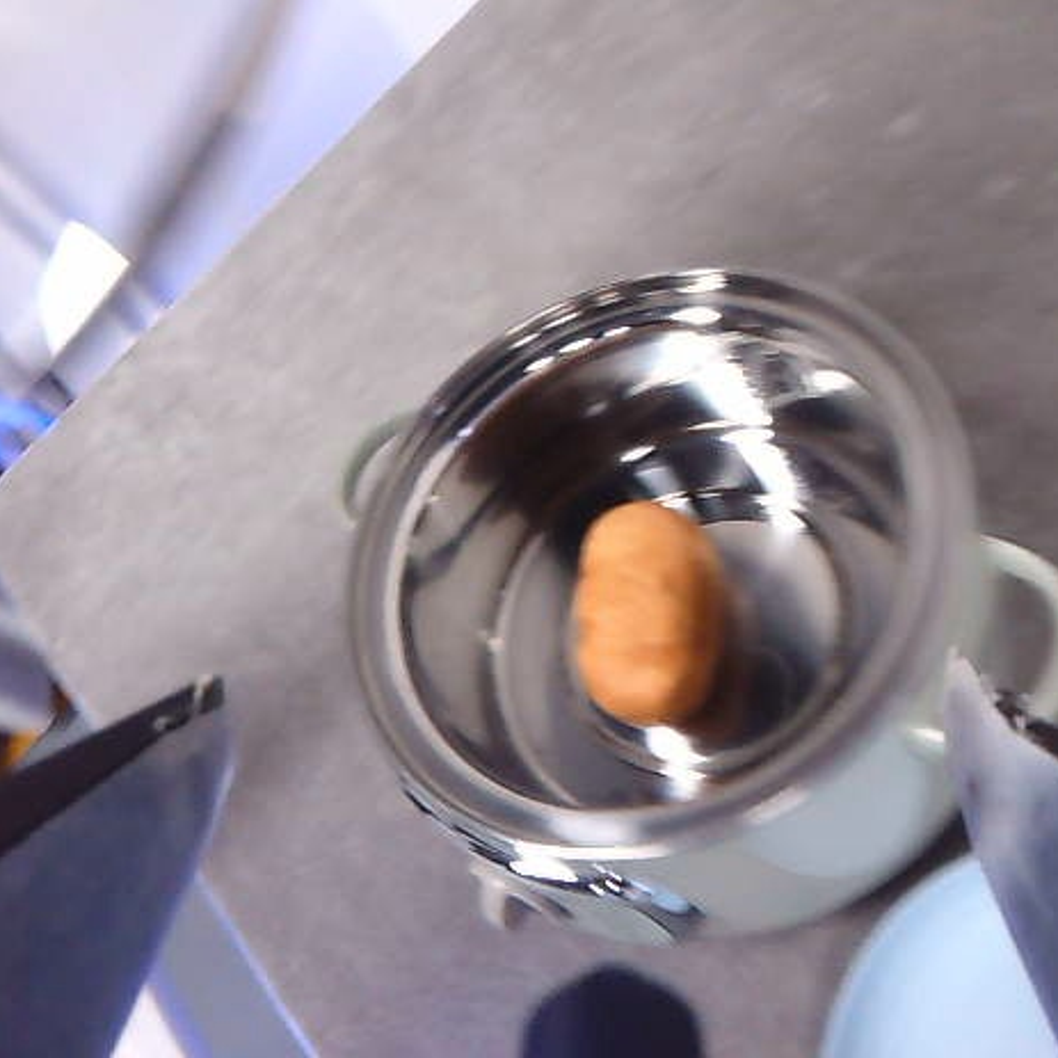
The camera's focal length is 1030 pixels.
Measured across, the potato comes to 6.3 centimeters.
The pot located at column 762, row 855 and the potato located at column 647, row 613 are 9.7 centimeters apart.
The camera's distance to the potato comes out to 38.5 centimeters.
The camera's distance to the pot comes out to 32.7 centimeters.
